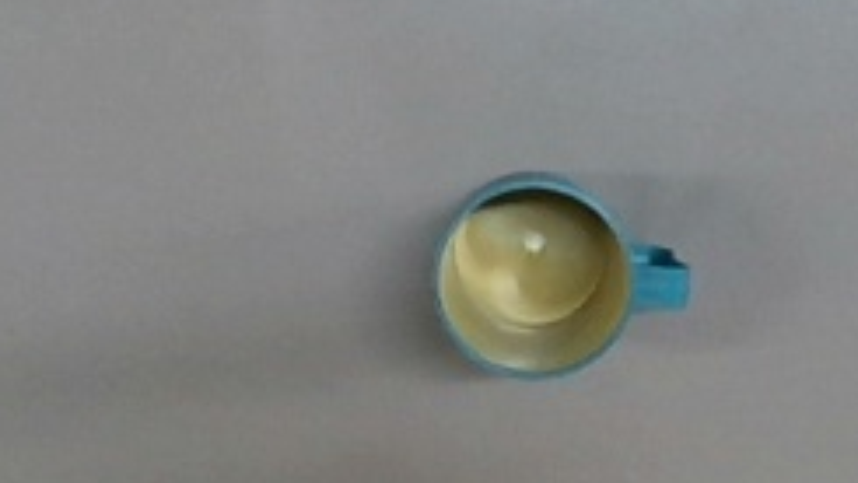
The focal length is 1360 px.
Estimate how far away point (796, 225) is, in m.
0.638
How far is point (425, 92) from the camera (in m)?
0.635
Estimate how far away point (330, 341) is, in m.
0.651
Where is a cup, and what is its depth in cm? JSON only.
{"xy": [541, 274], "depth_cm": 63.3}
